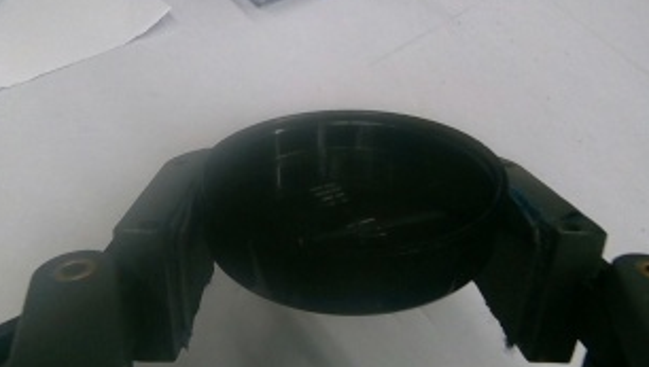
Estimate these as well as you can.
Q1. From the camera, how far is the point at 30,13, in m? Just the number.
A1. 0.163

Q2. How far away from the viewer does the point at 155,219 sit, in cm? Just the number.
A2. 7.1

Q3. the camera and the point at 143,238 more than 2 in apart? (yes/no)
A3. Yes

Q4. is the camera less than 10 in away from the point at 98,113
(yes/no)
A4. Yes

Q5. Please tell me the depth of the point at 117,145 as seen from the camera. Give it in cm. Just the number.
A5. 14.6

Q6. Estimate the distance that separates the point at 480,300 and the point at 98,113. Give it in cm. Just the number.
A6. 14.0

